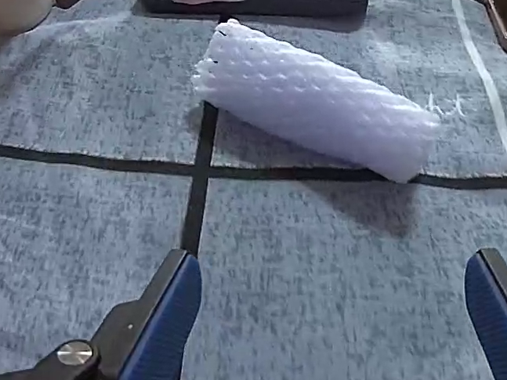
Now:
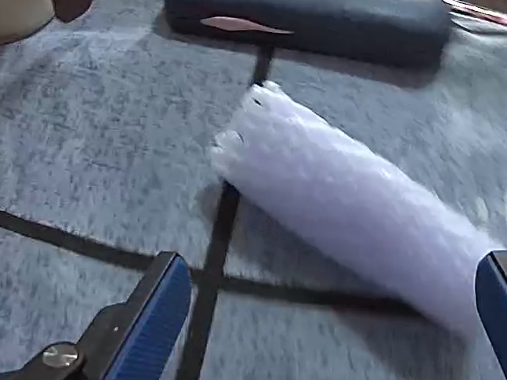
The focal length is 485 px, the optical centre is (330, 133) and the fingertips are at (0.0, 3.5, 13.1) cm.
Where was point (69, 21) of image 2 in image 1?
[66, 8]
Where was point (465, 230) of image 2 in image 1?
[406, 108]
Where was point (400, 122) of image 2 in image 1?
[337, 54]
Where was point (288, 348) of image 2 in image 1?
[267, 211]
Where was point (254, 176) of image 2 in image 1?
[227, 90]
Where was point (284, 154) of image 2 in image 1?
[250, 68]
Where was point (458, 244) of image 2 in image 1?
[401, 118]
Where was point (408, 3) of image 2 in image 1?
out of view
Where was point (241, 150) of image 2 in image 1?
[215, 70]
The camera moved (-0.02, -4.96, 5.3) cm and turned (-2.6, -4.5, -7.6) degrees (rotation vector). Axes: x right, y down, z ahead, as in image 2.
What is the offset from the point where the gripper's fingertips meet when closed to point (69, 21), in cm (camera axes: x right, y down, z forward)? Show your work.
Same point in image 1: (66, 8)
Lens distortion: too large to triangulate
Estimated depth ≈ 19.7 cm
Right of the camera ≈ -12.1 cm
Down from the camera ≈ -5.2 cm
From the fingertips = (right, down, depth) - fingertips = (-12.1, -5.2, 19.7) - (0.0, 3.5, 13.1) = (-12.1, -8.7, 6.6) cm
Between the fingers? no
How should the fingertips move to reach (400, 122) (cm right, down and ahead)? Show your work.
Same point in image 1: (337, 54)
Lens distortion: small
With the camera's turn undone = (337, 54) rotated by (2.6, 4.5, 7.6) degrees = (387, 35)
Parallax in y = 35 - 122 = -87 px
Pixels from centre = 35 - 133 = -98 px
Depth = (focal length × move down - pixels from centre × move ahead) / parallax = (485 × (-4.96) - (-98) × 5.3) / (-87) = (-2405.6 - (-519.4)) / (-87) = -1886.2 / (-87) = 21.7 cm
Right of the camera = (x - centre x) × depth / focal length = (400 - 330) × 21.7 / 485 = 3.1 cm
Down from the camera = (y - centre y) × depth / focal length = (122 - 133) × 21.7 / 485 = -0.5 cm
From the fingertips = (right, down, depth) - fingertips = (3.1, -0.5, 21.7) - (0.0, 3.5, 13.1) = (3.1, -4.0, 8.6) cm
Between the fingers? no
